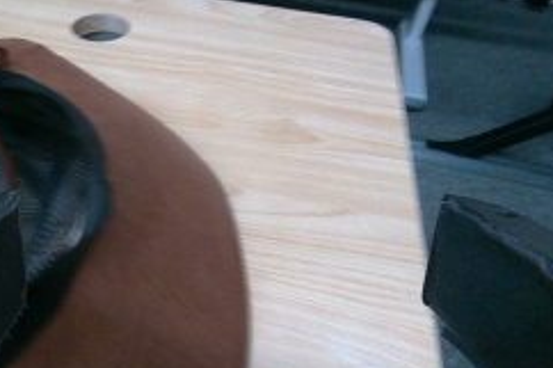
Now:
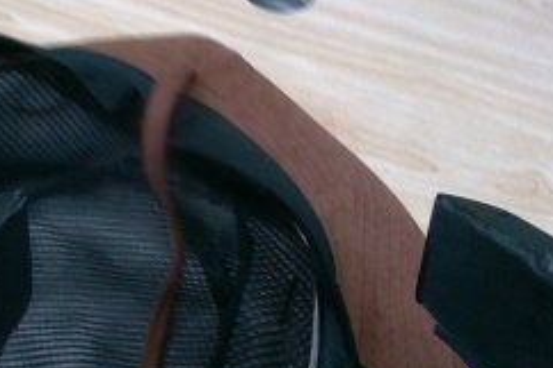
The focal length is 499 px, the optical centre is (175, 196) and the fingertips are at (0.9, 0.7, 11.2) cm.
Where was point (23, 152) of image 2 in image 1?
out of view
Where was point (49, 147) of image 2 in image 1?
out of view
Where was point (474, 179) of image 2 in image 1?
[245, 128]
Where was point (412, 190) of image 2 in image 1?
[201, 141]
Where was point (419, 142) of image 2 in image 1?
[206, 111]
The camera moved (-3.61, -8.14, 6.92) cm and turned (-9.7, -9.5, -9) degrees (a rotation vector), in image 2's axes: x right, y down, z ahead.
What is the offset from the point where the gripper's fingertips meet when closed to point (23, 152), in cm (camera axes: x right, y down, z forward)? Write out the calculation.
Match in image 1: out of view, so can't triangulate
Depth: about 19.2 cm
Right of the camera = (x - centre x) * depth / focal length = (23 - 175) * 19.2 / 499 = -5.8 cm
Down from the camera = (y - centre y) * depth / focal length = (152 - 196) * 19.2 / 499 = -1.7 cm
Offset = (right, down, depth) - fingertips = (-5.8, -1.7, 19.2) - (0.9, 0.7, 11.2) = (-6.7, -2.4, 8.0) cm
Between the fingers? no
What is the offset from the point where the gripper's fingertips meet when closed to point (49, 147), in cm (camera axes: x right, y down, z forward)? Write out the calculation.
Match in image 1: out of view, so can't triangulate
Depth: about 19.3 cm
Right of the camera = (x - centre x) * depth / focal length = (49 - 175) * 19.3 / 499 = -4.9 cm
Down from the camera = (y - centre y) * depth / focal length = (147 - 196) * 19.3 / 499 = -1.9 cm
Offset = (right, down, depth) - fingertips = (-4.9, -1.9, 19.3) - (0.9, 0.7, 11.2) = (-5.8, -2.6, 8.1) cm
Between the fingers? no
